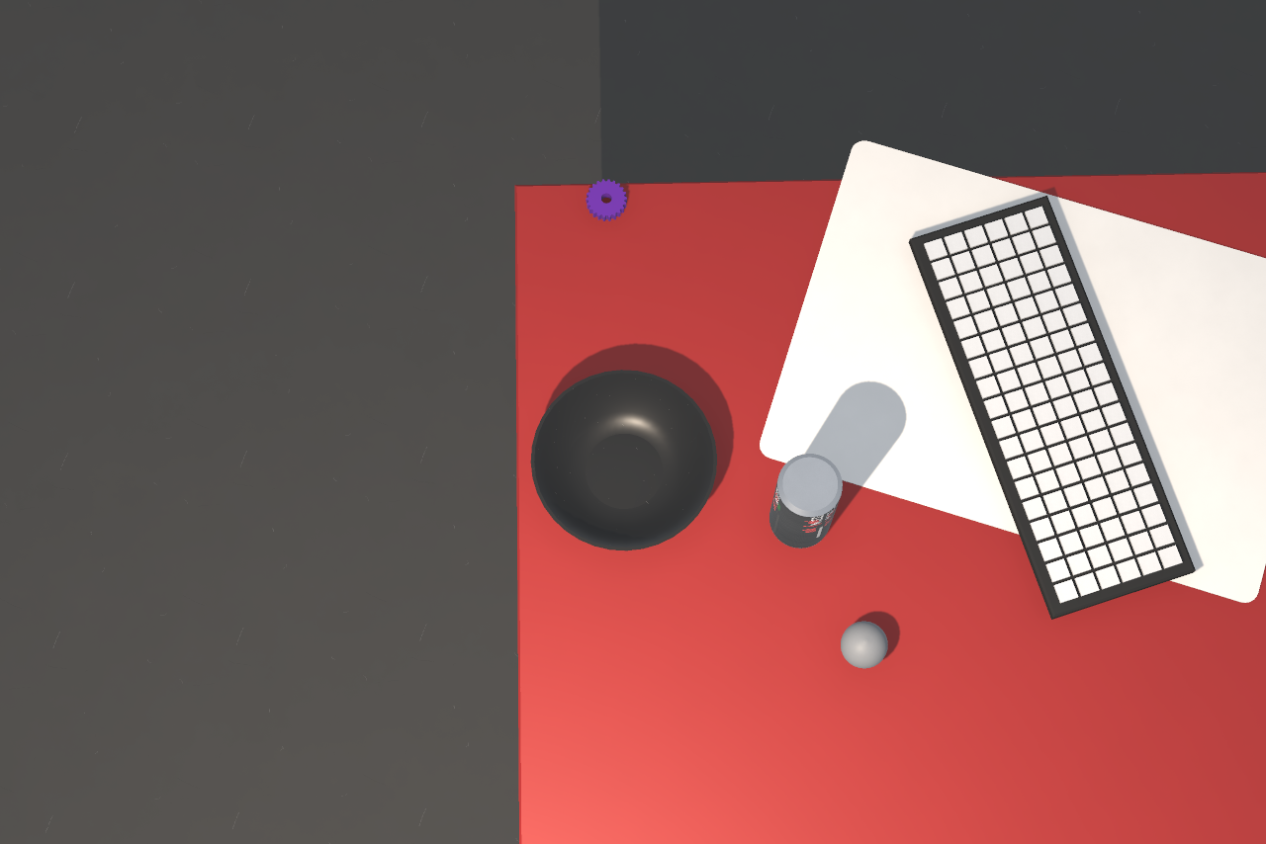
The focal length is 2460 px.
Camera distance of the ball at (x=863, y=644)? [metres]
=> Looking through the camera, the ball at (x=863, y=644) is about 2.06 meters away.
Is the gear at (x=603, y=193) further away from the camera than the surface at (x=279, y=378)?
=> no
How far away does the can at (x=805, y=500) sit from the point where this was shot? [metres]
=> The estimated depth of the can at (x=805, y=500) from the camera is 1.99 meters.
